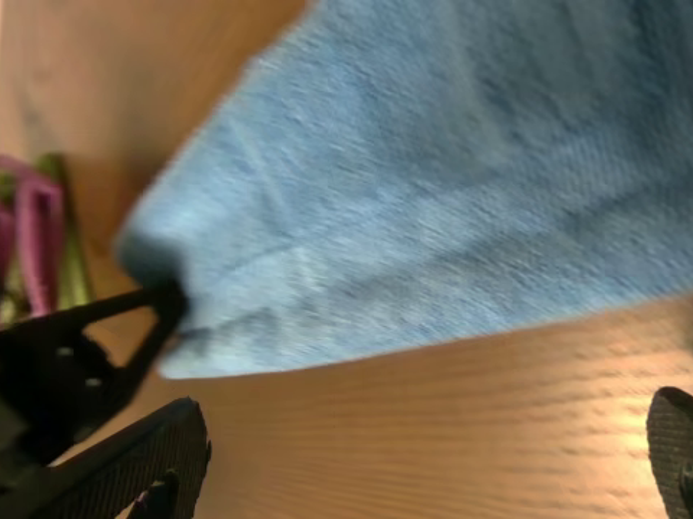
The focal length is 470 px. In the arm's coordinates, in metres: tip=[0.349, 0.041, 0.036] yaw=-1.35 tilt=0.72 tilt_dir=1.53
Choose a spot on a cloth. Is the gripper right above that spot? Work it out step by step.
Cloth: at (464, 173)
Spot straight below the gripper: (534, 345)
Offset right in the picture ≈ -0.021 m
Offset up in the picture ≈ 0.048 m
Picture right, in the arm's axes = (cos(yaw), sin(yaw)) = (cos(-1.35), sin(-1.35)) = (0.219, -0.976)
Picture up, in the arm's axes = (-sin(yaw), cos(yaw)) = (0.976, 0.219)
Move = offset right × picture right + offset up × picture up = -0.021 × (0.219, -0.976) + 0.048 × (0.976, 0.219) = (0.042, 0.031) m
New position = tip + move = (0.349, 0.041) + (0.042, 0.031) = (0.391, 0.072) m
Distance to move = √(0.042² + 0.031²) = 0.052 m
Lined up (within 0.02 m)? 0.052 ≥ 0.02, so no
